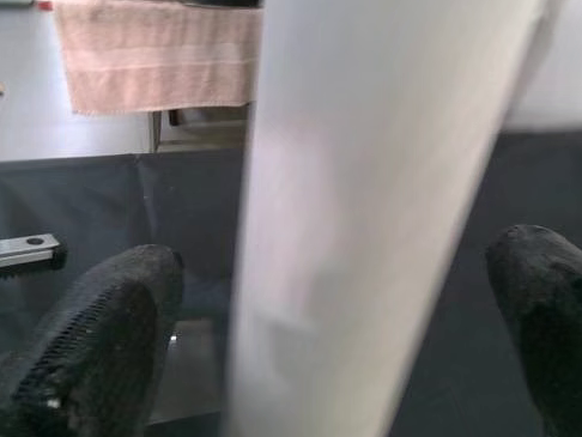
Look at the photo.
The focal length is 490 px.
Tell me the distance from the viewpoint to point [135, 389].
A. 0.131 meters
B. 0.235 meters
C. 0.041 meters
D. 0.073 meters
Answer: D. 0.073 meters
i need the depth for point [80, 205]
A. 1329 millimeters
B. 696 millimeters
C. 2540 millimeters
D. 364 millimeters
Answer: D. 364 millimeters
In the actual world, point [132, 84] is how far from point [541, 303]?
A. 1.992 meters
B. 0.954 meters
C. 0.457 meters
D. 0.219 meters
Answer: B. 0.954 meters
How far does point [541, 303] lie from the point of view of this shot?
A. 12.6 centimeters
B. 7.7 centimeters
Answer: B. 7.7 centimeters
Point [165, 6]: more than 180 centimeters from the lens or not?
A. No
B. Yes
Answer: A. No
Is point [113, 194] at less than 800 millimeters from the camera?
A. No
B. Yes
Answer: B. Yes
